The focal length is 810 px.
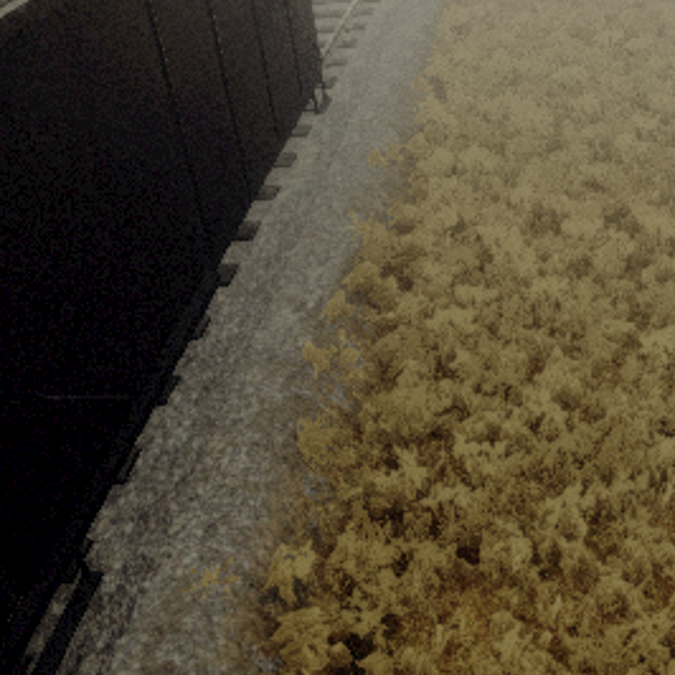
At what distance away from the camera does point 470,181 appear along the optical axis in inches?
503

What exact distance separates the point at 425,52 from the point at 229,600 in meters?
12.6

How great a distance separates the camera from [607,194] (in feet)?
39.4

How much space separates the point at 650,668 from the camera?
683cm

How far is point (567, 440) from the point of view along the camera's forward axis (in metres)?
8.24

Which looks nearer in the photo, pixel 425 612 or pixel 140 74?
pixel 140 74

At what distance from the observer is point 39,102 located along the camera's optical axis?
566cm

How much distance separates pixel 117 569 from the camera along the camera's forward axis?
25.5 ft

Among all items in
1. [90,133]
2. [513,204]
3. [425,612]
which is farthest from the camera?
[513,204]

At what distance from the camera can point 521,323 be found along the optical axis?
9.86m

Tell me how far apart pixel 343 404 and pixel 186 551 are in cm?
235

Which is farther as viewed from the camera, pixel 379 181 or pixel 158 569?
pixel 379 181

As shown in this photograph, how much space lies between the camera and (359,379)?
9.69m

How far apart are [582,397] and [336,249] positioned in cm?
393

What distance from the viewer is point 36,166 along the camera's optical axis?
5.71 m

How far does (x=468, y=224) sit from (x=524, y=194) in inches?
43.3

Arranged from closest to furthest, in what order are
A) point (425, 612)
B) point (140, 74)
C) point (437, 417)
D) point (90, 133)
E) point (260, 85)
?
1. point (90, 133)
2. point (140, 74)
3. point (425, 612)
4. point (437, 417)
5. point (260, 85)

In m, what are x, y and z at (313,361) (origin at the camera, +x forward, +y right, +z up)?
(9.57, -0.25, -0.22)

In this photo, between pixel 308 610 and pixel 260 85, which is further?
pixel 260 85

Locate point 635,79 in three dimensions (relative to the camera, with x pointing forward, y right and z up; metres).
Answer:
(14.68, 5.76, 4.94)

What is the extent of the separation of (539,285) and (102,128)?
5.73m

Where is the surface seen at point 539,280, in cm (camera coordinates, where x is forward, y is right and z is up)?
(1057, 267, 78)

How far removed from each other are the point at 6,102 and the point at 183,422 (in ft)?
14.4
